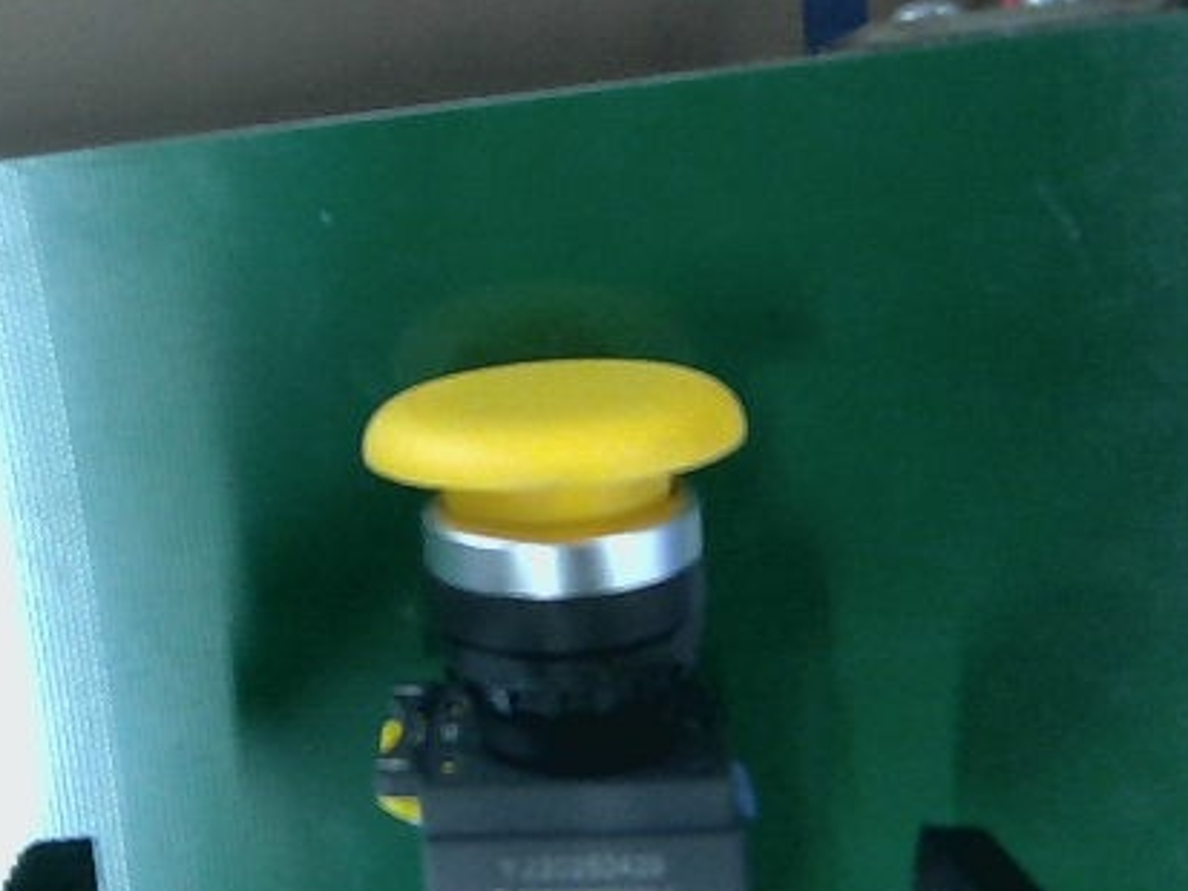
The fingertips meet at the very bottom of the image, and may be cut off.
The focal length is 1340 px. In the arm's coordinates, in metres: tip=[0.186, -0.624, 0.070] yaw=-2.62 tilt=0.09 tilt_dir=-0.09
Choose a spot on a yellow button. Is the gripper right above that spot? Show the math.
Yellow button: pixel (570, 441)
Where the gripper would land: (498, 863)
Error right in the picture ≈ 0.009 m
Error up in the picture ≈ 0.052 m
Picture right, in the arm's axes = (cos(yaw), sin(yaw)) = (cos(-2.62), sin(-2.62)) = (-0.867, -0.498)
Picture up, in the arm's axes = (-sin(yaw), cos(yaw)) = (0.498, -0.867)
Move = error right * picture right + error up * picture up = 0.009 * (-0.867, -0.498) + 0.052 * (0.498, -0.867) = (0.018, -0.050) m
Goal = tip + move = (0.186, -0.624) + (0.018, -0.050) = (0.204, -0.674) m
Distance to move = sqrt(0.018^2 + (-0.050)^2) = 0.053 m
Lined up (within 0.02 m)? 0.053 >= 0.02, so no
